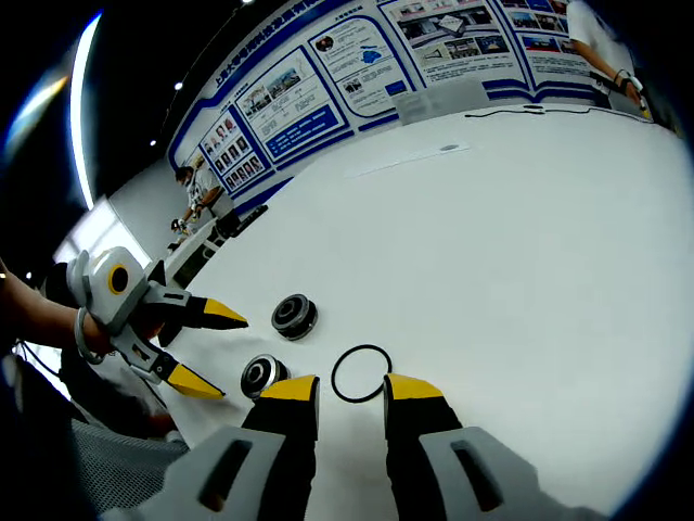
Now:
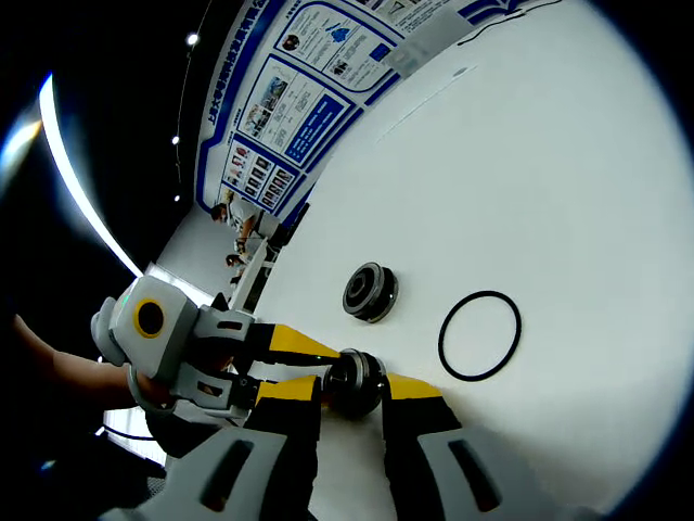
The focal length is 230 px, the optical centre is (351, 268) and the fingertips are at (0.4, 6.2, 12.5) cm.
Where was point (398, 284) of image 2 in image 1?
[317, 318]
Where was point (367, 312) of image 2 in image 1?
[288, 331]
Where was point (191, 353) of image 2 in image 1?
[135, 317]
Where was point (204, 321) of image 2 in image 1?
[153, 293]
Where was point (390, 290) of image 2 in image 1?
[310, 320]
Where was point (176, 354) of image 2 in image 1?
[127, 313]
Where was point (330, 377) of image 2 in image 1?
[249, 371]
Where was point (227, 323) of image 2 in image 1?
[171, 295]
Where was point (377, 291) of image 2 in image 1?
[300, 318]
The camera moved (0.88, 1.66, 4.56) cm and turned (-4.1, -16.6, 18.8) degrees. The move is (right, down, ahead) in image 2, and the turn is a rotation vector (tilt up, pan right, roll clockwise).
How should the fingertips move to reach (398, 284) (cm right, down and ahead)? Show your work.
Match in image 1: (317, 318)
Lens distortion: small
Corrected for the turn = (317, 318) rotated by (4.1, 16.6, -18.8) degrees = (398, 299)
Parallax in y = 299 - 284 = 15 px
Pixels from centre = 299 - 268 = 31 px
Depth = (focal length * move down - pixels from centre * move ahead) / parallax = (230 * 1.66 - 31 * 4.56) / 15 = (381.8 - 141.36) / 15 = 240.44 / 15 = 16.0 cm
Right of the camera = (x - centre x) * depth / focal length = (398 - 351) * 16.0 / 230 = 3.3 cm
Down from the camera = (y - centre y) * depth / focal length = (284 - 268) * 16.0 / 230 = 1.1 cm
From the fingertips = (right, down, depth) - fingertips = (3.3, 1.1, 16.0) - (0.4, 6.2, 12.5) = (2.9, -5.1, 3.5) cm
If I closed now, would that point be between the fingertips? no
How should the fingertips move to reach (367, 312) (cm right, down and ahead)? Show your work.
Match in image 1: (288, 331)
Lens distortion: small
Corrected for the turn = (288, 331) rotated by (4.1, 16.6, -18.8) degrees = (375, 318)
Parallax in x = 375 - 367 = 8 px, too small to triangulate
Depth by eye ≈ 15.5 cm
Right of the camera = (x - centre x) * depth / focal length = (367 - 351) * 15.5 / 230 = 1.1 cm
Down from the camera = (y - centre y) * depth / focal length = (312 - 268) * 15.5 / 230 = 3.0 cm
From the fingertips = (right, down, depth) - fingertips = (1.1, 3.0, 15.5) - (0.4, 6.2, 12.5) = (0.7, -3.2, 3.0) cm
If I closed now, would that point be between the fingertips? no
